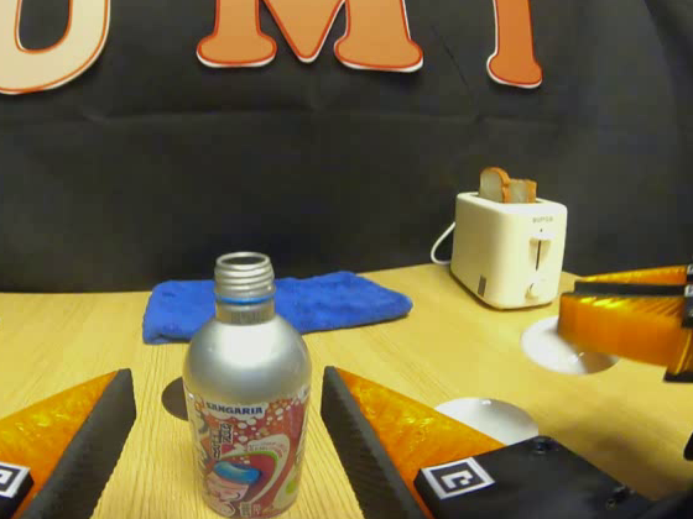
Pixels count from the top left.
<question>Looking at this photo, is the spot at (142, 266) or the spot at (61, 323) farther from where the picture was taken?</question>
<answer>the spot at (142, 266)</answer>
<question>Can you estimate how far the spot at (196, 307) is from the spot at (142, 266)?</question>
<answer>about 16.1 cm</answer>
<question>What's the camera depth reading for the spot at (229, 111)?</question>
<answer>about 53.2 cm</answer>
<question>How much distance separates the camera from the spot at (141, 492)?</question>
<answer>about 21.4 cm</answer>
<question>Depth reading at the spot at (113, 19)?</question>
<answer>about 41.3 cm</answer>
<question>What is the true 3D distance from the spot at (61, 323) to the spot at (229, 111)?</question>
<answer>about 43.4 cm</answer>
